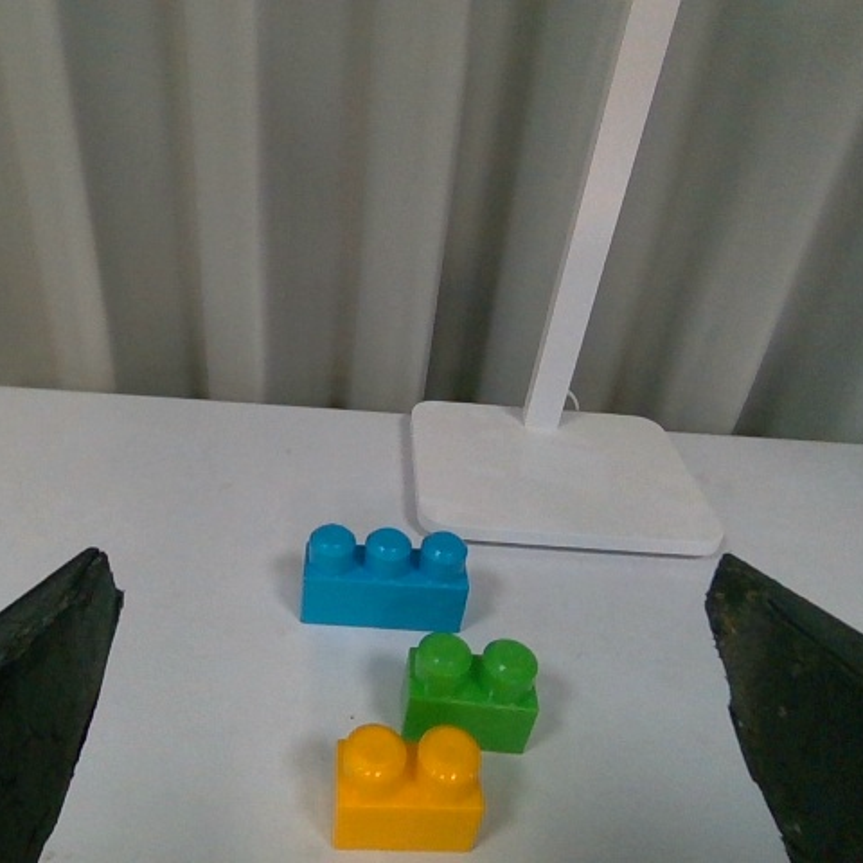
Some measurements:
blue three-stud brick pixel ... <385, 576>
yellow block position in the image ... <410, 788>
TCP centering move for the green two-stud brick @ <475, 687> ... Right: 0.058 m, down: 0.211 m
